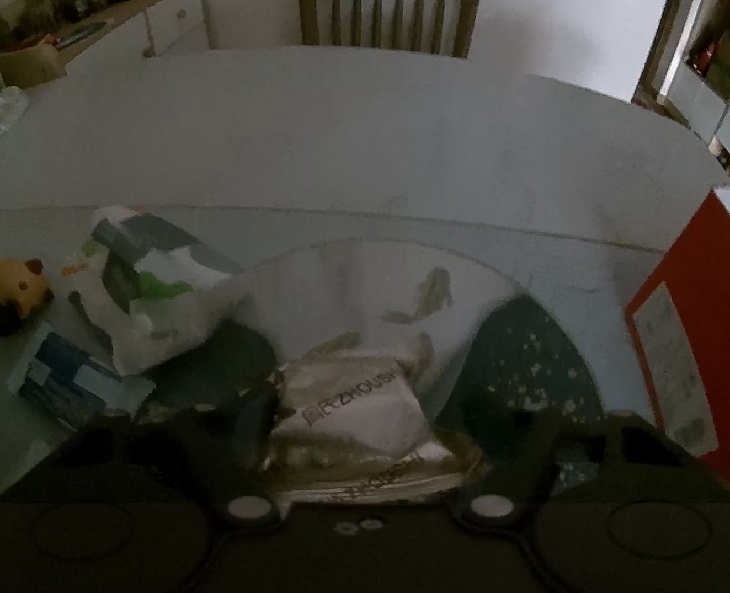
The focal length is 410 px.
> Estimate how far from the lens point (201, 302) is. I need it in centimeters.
19.5cm
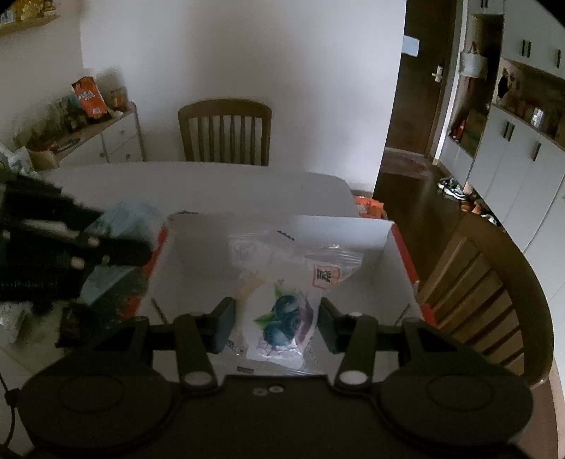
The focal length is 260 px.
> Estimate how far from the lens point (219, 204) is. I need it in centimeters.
50.6cm
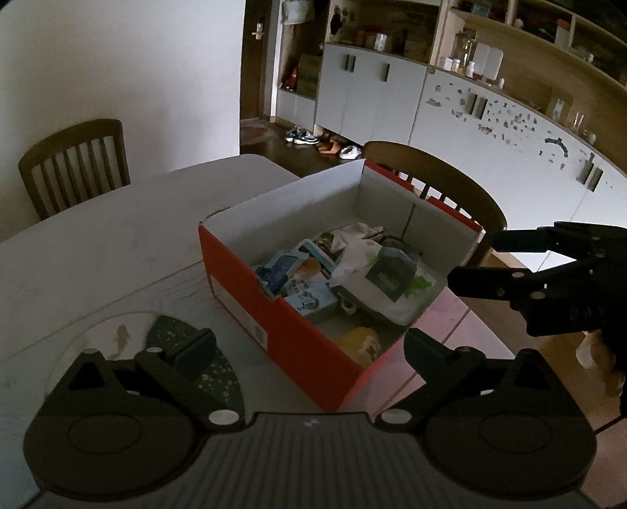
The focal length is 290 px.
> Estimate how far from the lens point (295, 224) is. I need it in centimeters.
39.9cm
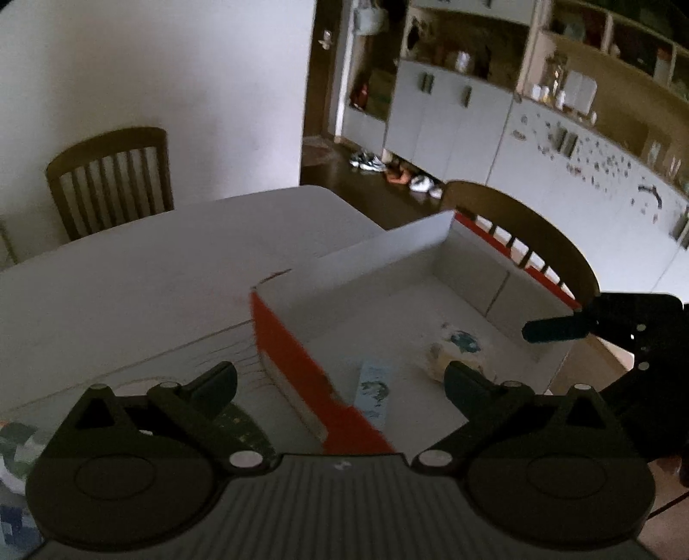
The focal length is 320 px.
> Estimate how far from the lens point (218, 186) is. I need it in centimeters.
117.1cm
